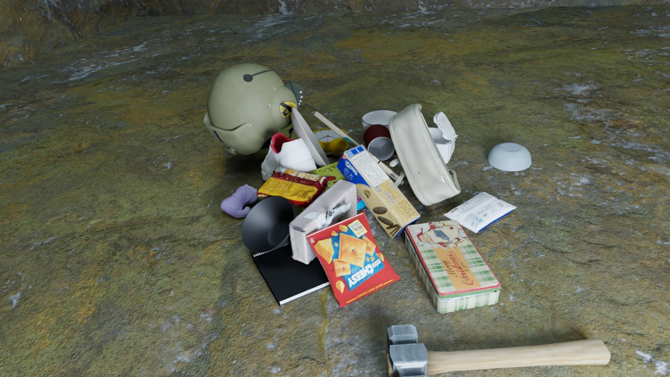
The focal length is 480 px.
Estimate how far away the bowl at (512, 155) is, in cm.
121.9
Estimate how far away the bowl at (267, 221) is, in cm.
96.8
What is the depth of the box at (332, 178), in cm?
109.8
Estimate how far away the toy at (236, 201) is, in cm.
113.5
